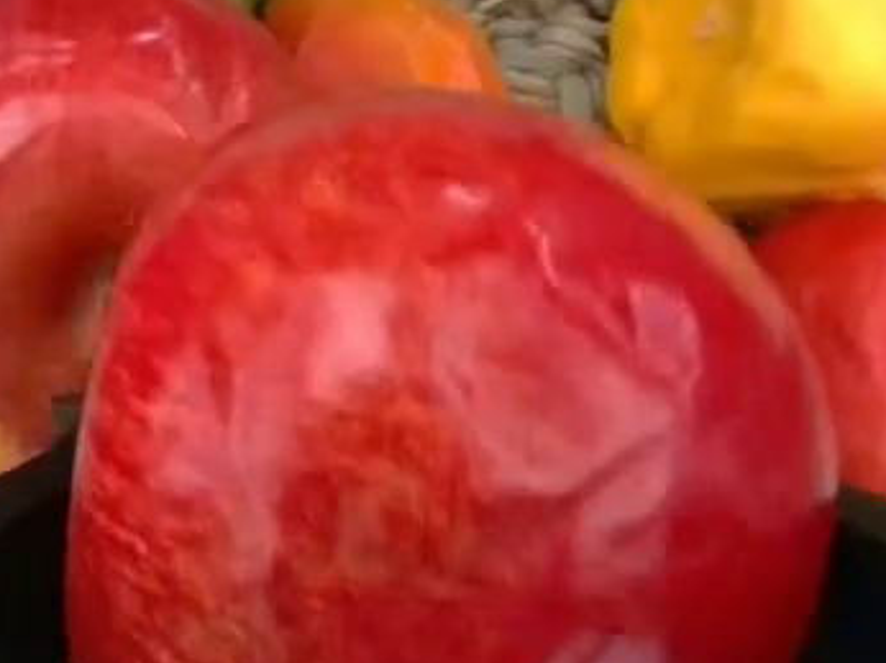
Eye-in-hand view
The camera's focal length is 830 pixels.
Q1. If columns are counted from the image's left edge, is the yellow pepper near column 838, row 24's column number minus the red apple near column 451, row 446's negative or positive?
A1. positive

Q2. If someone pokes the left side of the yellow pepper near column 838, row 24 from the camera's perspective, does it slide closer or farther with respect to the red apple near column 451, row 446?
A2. farther

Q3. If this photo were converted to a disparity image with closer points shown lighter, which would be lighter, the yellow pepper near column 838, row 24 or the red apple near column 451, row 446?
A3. the red apple

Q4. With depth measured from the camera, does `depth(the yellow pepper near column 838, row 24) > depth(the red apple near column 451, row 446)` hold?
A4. yes

